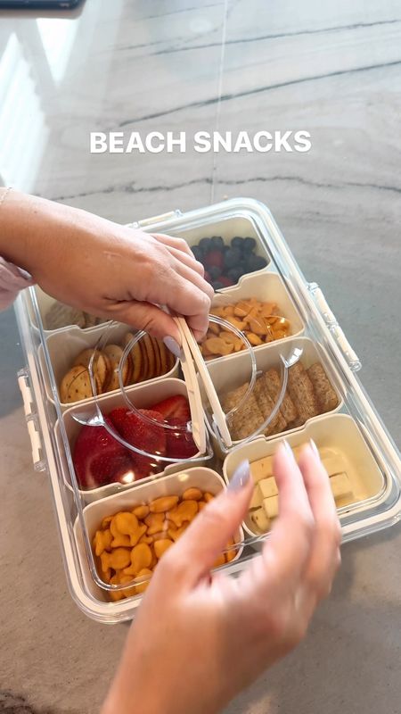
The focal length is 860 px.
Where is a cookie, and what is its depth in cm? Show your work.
Pixel: (302, 394)
Endpoints: (296, 363), (307, 419)
Apparent span = √((307 - 296)² + (419 - 363)²) = 57 px
Actual span ≈ 3.9 cm
Distance = focal length × actual span / apparent span = 860 × 3.9 / 57 = 58.8 cm
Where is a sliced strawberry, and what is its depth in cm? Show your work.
Pixel: (100, 458)
Endpoints: (81, 428), (114, 479)
Apparent span = √((114 - 81)² + (479 - 428)²) = 61 px
Actual span ≈ 4.0 cm
Distance = focal length × actual span / apparent span = 860 × 4.0 / 61 = 56.4 cm
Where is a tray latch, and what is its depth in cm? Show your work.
Pixel: (31, 421)
Endpoints: (21, 369), (41, 470)
Apparent span = √((41 - 21)² + (470 - 369)²) = 103 px
Actual span ≈ 7.0 cm
Distance = focal length × actual span / apparent span = 860 × 7.0 / 103 = 58.4 cm
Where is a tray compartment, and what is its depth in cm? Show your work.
Pixel: (136, 499)
Endpoints: (79, 558), (211, 470)
Apparent span = √((211 - 79)² + (558 - 470)²) = 159 px
Actual span ≈ 10.3 cm
Distance = focal length × actual span / apparent span = 860 × 10.3 / 159 = 55.7 cm
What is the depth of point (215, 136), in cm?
78.2
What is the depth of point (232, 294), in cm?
63.3
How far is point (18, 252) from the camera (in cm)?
51.9
